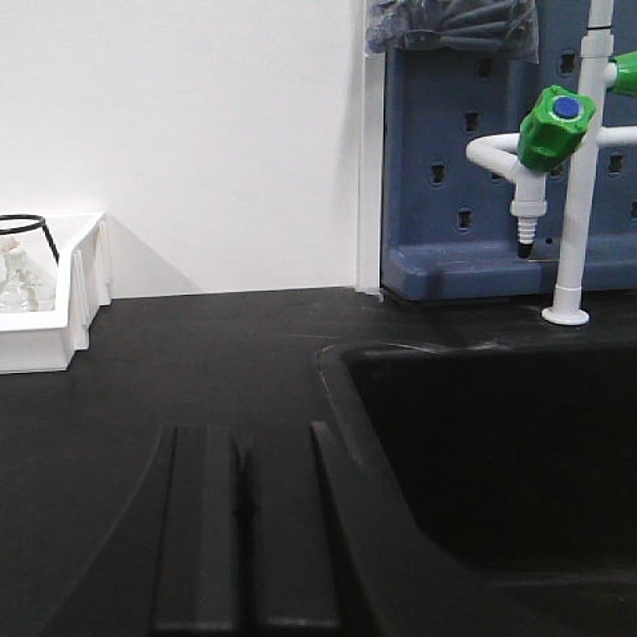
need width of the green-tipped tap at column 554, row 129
1.5 in

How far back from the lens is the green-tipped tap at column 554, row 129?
17.0 in

